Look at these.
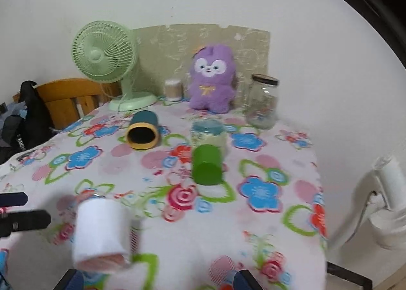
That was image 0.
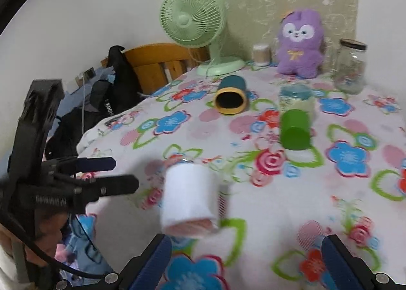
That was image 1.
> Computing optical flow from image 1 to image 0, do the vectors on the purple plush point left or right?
left
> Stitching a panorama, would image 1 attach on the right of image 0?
no
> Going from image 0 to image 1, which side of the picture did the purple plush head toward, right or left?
right
